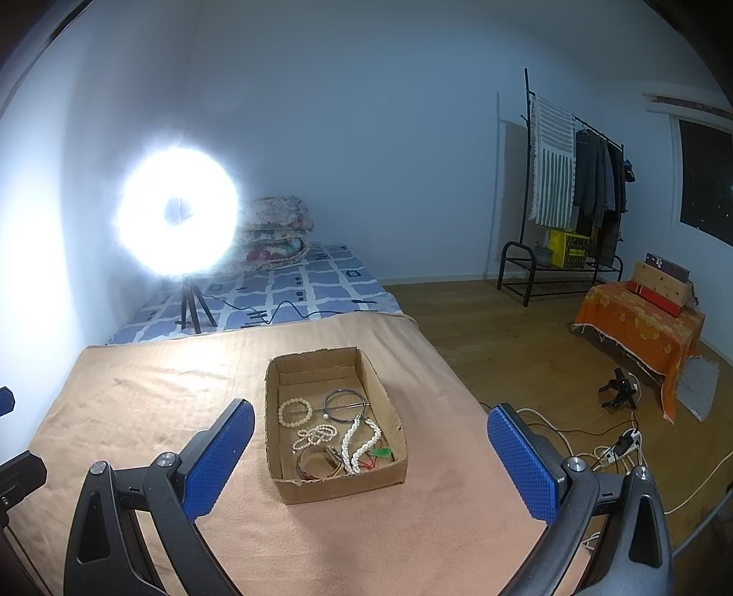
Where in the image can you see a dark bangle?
(346, 405)

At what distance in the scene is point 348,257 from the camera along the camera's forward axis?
1433mm

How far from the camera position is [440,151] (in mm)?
1630

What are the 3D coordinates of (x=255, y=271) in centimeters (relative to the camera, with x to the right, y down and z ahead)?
(-51.6, -21.6, 121.5)

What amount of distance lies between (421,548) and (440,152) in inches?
79.26

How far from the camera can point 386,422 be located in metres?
0.396

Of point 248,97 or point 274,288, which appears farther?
point 248,97

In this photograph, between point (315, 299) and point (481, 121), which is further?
point (481, 121)

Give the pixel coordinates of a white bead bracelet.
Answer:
[296,413]

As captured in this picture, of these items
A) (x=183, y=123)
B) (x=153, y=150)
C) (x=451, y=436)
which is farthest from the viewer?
(x=183, y=123)

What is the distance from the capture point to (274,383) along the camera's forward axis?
1.516 feet

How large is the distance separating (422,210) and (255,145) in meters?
1.159

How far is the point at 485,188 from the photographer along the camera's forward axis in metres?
1.825

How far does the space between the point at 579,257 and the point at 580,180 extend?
0.614 metres

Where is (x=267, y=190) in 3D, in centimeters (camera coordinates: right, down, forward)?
(-59.4, -76.4, 148.3)

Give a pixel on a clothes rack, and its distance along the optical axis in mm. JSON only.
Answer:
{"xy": [573, 184], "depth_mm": 1507}

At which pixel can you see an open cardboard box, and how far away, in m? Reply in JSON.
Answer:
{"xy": [339, 488], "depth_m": 0.292}

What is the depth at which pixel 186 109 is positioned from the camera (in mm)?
1083

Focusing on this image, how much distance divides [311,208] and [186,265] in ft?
3.720

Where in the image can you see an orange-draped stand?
[642, 321]

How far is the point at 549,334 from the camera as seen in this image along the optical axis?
4.402 feet

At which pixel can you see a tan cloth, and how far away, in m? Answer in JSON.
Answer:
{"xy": [138, 390], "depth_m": 0.448}

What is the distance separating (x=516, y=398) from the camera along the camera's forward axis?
0.928 meters
